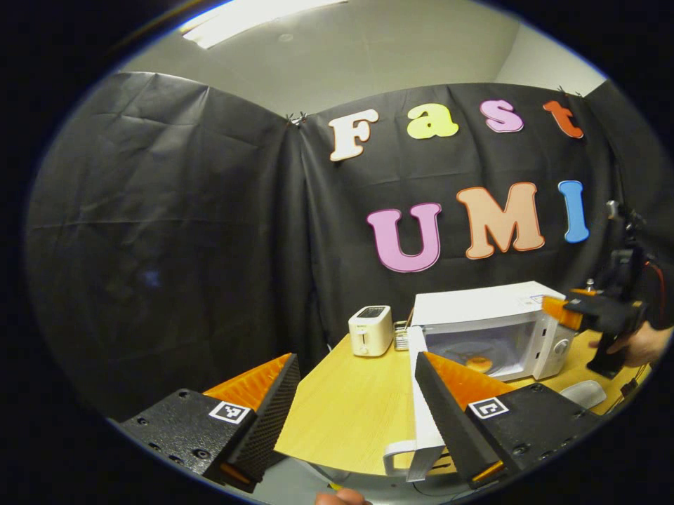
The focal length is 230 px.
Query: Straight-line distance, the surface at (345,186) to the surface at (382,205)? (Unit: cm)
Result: 19.7 cm
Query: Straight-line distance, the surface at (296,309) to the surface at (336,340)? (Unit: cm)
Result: 28.9 cm
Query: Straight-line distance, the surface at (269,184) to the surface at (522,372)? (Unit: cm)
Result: 110.5 cm
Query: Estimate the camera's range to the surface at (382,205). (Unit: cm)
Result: 90.6 cm
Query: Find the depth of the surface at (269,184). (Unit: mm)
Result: 858 mm
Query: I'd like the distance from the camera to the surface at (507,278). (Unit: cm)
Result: 67.4 cm
